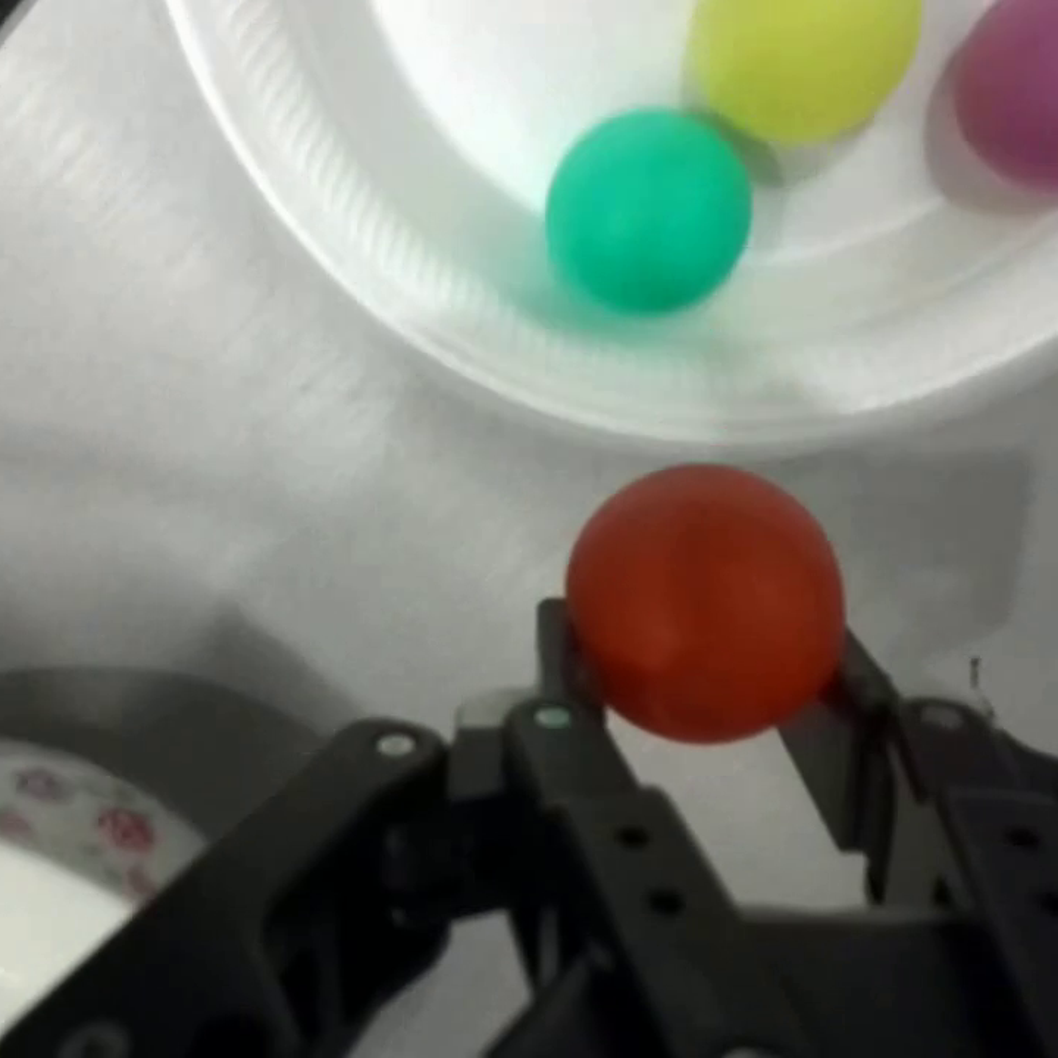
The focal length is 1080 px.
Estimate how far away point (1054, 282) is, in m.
0.214
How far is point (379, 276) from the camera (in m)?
0.221
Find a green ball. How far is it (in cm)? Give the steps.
Pixel: (647, 212)
Edge pixels: (648, 108), (648, 316)
Size in the image = 316 - 108 = 208 px
True size: about 3.8 cm
Depth = focal length * true size / size in the image = 1080 * 3.8 / 208 = 19.7 cm
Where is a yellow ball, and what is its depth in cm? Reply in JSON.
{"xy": [805, 68], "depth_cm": 18.7}
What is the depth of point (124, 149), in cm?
23.0
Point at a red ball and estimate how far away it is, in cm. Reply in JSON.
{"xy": [707, 603], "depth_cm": 14.4}
